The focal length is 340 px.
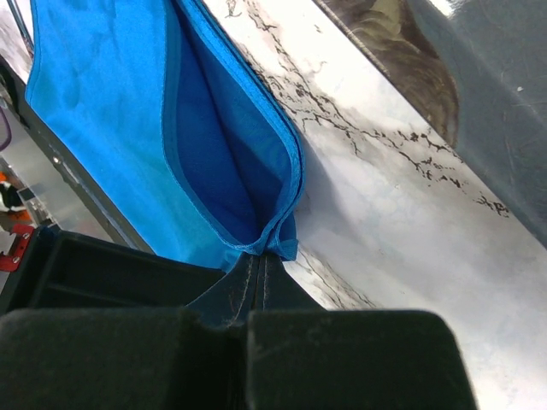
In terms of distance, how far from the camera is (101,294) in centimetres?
15.4

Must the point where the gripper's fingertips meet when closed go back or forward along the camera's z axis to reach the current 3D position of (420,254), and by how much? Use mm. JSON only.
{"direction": "back", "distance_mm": 23}

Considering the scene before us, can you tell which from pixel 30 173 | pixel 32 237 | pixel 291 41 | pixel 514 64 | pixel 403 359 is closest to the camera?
pixel 403 359

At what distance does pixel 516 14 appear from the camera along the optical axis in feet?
0.229

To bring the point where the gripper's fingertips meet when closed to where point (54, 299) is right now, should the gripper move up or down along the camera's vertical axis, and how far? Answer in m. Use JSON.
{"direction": "down", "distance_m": 0.021}

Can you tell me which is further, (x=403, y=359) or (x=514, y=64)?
(x=514, y=64)

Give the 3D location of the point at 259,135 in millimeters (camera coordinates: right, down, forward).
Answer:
(-7, -31, 148)

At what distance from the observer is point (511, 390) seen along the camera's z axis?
13.0 cm

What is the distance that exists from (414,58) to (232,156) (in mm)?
102

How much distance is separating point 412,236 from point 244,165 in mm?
82

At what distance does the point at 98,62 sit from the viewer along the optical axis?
20.8cm

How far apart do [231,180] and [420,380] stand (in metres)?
0.143

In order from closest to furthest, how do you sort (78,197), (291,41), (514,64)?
(514,64), (291,41), (78,197)

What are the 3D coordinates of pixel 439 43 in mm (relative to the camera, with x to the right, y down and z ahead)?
(39, -39, 78)

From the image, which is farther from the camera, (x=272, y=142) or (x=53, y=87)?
(x=53, y=87)

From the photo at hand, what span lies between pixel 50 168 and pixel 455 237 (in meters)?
0.576

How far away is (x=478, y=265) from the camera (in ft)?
0.366

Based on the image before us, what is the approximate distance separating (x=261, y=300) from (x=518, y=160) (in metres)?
0.069

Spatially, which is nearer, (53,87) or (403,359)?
(403,359)

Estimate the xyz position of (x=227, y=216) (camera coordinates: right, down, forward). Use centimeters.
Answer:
(-2.3, 0.5, 16.3)

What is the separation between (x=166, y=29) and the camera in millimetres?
141

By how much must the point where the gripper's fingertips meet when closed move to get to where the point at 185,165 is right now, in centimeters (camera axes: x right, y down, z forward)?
(-3.6, -3.9, 0.9)

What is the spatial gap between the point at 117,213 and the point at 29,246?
26.7 cm

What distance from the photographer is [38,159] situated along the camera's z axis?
53.6 cm

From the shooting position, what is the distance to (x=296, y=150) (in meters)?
0.135

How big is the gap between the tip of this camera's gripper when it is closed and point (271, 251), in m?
0.017

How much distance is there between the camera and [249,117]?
0.146m
